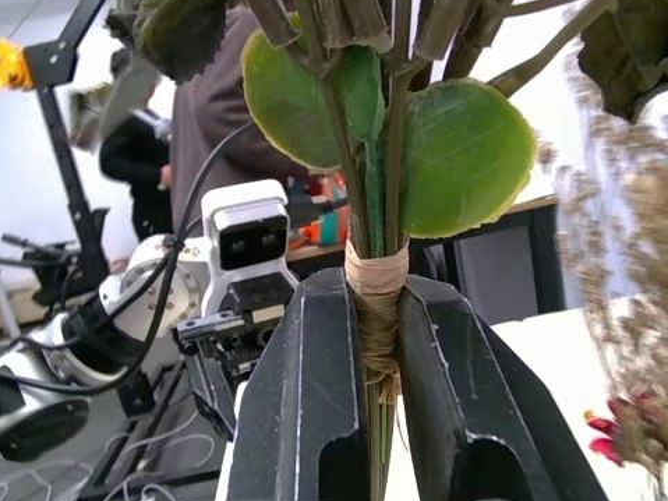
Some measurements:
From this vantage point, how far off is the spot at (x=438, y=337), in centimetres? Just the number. 7.4
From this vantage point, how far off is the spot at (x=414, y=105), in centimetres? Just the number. 8.0
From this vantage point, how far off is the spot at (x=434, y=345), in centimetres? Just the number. 7.3
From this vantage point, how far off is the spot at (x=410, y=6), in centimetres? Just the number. 7.2
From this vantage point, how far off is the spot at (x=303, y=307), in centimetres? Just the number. 8.2
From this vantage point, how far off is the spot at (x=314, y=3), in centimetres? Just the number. 7.4
